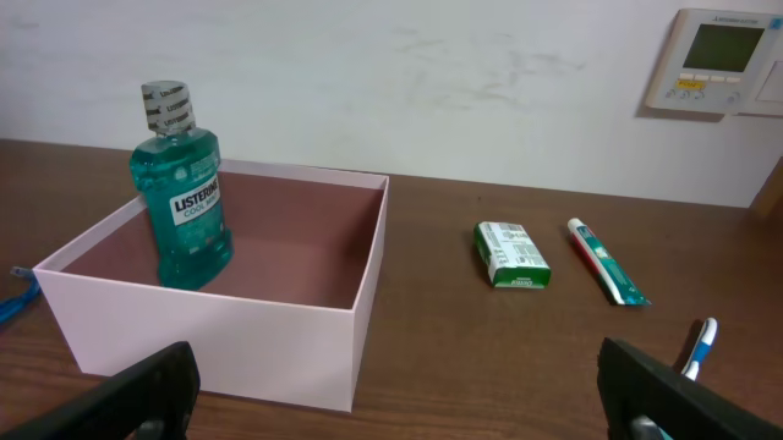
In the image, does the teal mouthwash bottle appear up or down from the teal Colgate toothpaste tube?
Up.
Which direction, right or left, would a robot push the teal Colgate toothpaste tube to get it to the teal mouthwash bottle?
Left.
